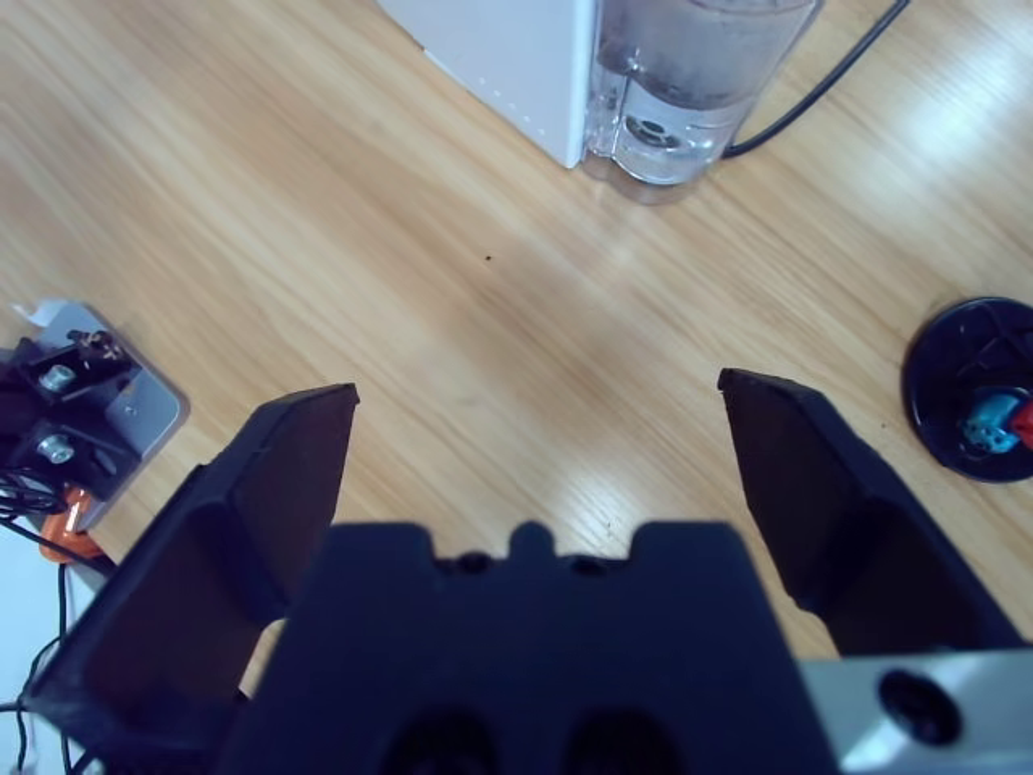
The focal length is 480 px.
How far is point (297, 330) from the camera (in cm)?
30.5
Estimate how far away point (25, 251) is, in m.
0.32
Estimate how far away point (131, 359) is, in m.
0.29
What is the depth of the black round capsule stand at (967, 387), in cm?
28.4
